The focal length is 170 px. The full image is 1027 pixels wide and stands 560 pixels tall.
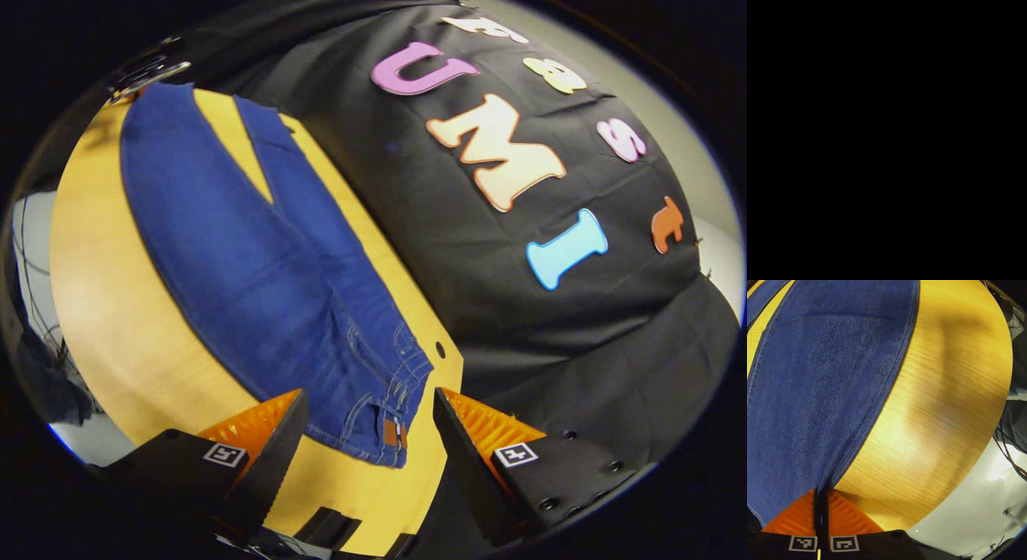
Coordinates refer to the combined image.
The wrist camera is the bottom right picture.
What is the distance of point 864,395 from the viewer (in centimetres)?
12.2

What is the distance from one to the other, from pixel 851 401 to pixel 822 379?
1.51 inches

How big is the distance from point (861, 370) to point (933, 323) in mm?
80

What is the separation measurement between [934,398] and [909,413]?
2.2 cm

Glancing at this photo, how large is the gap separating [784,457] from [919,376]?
15.4 cm

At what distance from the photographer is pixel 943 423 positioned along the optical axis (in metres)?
0.110

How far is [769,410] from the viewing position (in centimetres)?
14.7

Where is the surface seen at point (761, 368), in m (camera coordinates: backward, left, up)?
(-0.154, 0.153, 0.082)

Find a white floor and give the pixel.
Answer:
[972,510]

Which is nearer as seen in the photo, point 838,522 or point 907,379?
point 838,522

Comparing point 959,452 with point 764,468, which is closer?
point 959,452

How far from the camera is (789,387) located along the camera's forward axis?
14.1 cm

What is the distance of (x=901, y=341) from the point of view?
0.116 meters

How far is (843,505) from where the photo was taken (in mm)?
100

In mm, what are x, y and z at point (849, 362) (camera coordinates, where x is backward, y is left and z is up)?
(-126, 27, 54)

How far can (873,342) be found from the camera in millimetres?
121

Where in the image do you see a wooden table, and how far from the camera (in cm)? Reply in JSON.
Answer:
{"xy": [947, 393], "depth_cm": 10.9}

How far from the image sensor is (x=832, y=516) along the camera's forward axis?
8.3cm

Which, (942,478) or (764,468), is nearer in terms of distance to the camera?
(942,478)
